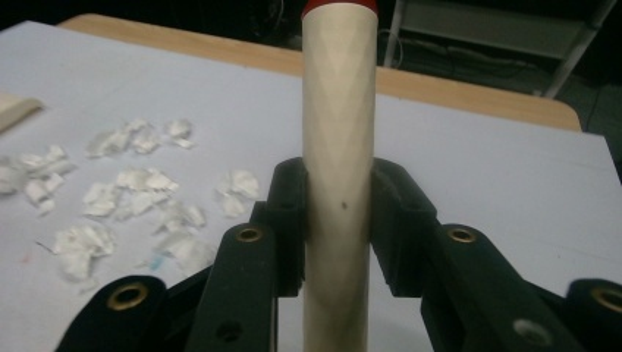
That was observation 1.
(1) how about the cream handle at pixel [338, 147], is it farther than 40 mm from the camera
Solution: Yes.
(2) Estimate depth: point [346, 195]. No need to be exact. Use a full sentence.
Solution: Point [346, 195] has a depth from the camera of 91 mm.
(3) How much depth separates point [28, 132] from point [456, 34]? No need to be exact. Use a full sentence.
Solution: Compared with point [28, 132], point [456, 34] is farther from the lens by 1115 mm.
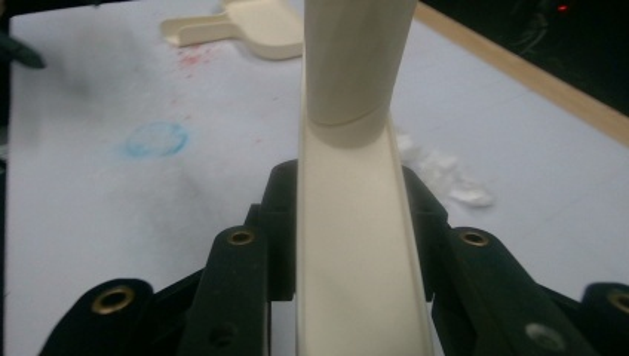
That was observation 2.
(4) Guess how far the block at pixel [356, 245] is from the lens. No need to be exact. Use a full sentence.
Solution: Looking through the camera, the block at pixel [356, 245] is about 76 mm away.
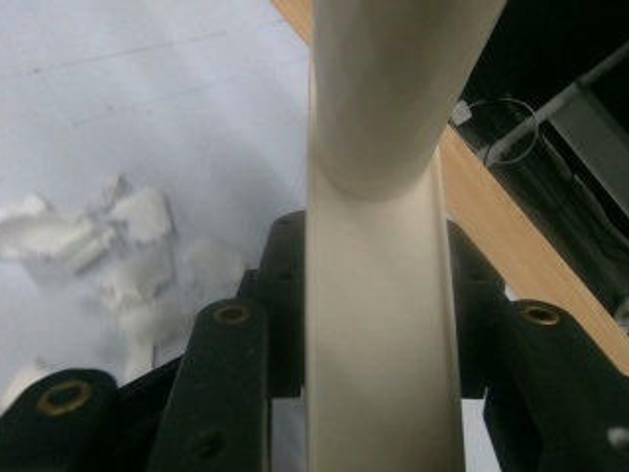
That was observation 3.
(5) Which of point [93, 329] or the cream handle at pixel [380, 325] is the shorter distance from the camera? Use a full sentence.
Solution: Between point [93, 329] and the cream handle at pixel [380, 325], the one that comes first in depth is the cream handle at pixel [380, 325].
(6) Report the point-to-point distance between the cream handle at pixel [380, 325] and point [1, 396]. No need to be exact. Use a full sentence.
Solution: Measured in 3D, the distance from the cream handle at pixel [380, 325] to point [1, 396] is 123 mm.
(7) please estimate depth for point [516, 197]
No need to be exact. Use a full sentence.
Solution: Looking through the camera, point [516, 197] is about 1505 mm away.
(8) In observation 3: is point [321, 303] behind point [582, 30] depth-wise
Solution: No.
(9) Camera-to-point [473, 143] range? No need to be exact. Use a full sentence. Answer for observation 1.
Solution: The estimated depth of point [473, 143] from the camera is 312 mm.
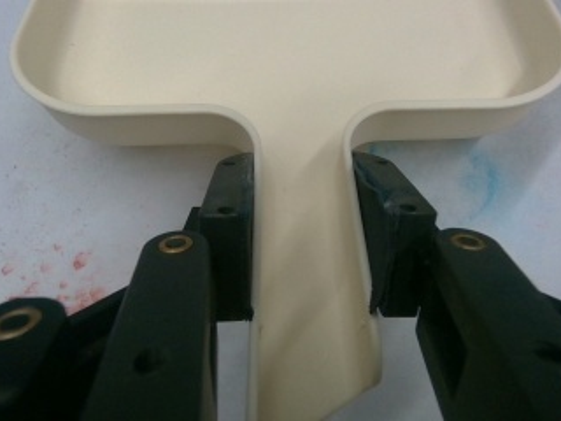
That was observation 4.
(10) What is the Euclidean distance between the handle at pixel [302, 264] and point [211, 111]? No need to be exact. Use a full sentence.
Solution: A string stretched from the handle at pixel [302, 264] to point [211, 111] would measure 46 mm.
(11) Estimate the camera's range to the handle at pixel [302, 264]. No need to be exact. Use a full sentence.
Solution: The camera is separated from the handle at pixel [302, 264] by 100 mm.
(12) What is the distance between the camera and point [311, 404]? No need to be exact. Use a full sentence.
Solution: Point [311, 404] sits 87 mm from the camera.
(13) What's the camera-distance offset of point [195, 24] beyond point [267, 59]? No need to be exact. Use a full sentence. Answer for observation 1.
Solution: Relative to point [267, 59], point [195, 24] is further back by 981 mm.
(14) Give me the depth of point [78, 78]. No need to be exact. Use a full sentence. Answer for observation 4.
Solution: The range from the camera to point [78, 78] is 122 mm.
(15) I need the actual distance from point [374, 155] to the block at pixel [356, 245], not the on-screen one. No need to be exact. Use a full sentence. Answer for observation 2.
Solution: The distance from point [374, 155] to the block at pixel [356, 245] is 28 mm.
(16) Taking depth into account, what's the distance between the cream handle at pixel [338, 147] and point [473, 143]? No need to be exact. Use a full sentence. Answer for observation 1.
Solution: From the cream handle at pixel [338, 147] to point [473, 143] it is 271 mm.
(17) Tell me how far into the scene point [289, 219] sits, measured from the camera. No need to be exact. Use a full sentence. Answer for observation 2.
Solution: In camera coordinates, point [289, 219] has a depth of 81 mm.
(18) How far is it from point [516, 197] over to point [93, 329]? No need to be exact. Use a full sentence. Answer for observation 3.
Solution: distance from point [516, 197] to point [93, 329] is roughly 1582 mm
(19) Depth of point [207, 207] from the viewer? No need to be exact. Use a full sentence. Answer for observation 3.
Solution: The z-distance from the camera to point [207, 207] is 189 mm.
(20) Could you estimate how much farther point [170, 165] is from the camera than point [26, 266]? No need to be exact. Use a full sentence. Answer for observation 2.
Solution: With point [26, 266] set to zero depth, point [170, 165] sits at 61 mm.
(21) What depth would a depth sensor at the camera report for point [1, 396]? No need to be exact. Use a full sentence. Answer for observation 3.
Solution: In camera coordinates, point [1, 396] has a depth of 131 mm.
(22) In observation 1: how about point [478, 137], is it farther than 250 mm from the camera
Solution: Yes.
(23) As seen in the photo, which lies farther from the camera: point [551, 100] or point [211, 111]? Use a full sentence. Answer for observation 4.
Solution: Comparing point [211, 111] and point [551, 100], the more distant object is point [551, 100].
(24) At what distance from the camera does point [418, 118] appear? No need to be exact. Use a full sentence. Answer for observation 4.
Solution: Point [418, 118] is at a depth of 101 mm.
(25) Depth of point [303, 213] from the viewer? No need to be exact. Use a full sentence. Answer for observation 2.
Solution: Point [303, 213] has a depth from the camera of 81 mm.
